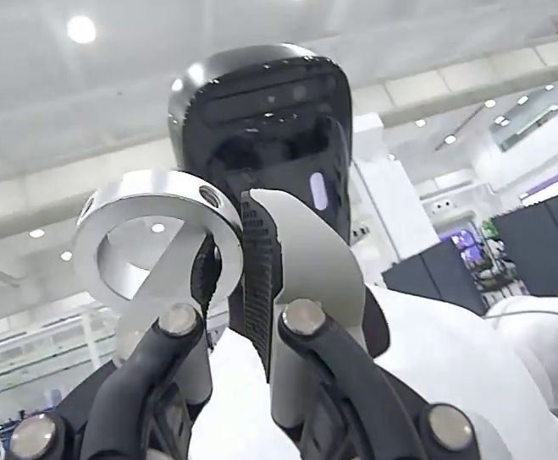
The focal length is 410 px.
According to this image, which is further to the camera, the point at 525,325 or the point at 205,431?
the point at 525,325

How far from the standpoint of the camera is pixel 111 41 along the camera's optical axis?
3.58m

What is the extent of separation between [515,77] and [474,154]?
4.248ft

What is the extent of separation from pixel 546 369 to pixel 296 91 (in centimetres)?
33.1

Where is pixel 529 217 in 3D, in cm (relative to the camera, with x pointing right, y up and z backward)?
(218.9, 9.7, -356.9)

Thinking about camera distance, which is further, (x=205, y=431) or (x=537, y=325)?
(x=537, y=325)

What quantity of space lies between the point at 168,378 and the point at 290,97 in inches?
10.63

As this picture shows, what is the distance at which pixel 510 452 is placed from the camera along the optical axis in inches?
10.24

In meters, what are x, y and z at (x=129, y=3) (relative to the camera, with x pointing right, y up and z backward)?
(-1.293, 1.918, -3.332)

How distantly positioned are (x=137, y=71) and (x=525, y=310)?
14.072ft

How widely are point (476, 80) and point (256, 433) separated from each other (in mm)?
5984

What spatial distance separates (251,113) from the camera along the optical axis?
308 millimetres

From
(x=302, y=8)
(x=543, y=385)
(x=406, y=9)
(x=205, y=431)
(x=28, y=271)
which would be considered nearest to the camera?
(x=205, y=431)

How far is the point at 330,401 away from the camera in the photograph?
0.258ft

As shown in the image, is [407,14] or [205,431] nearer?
[205,431]

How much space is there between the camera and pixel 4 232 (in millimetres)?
4417

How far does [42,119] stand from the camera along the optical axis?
4045 mm

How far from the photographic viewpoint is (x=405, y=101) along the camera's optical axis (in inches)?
203.36

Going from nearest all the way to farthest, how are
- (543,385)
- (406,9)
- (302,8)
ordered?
(543,385)
(302,8)
(406,9)

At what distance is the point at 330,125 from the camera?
1.110ft

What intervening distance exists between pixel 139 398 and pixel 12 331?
277.30 inches

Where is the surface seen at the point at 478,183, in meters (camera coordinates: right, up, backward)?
(2.930, 0.668, -6.044)

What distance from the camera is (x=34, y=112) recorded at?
12.903ft
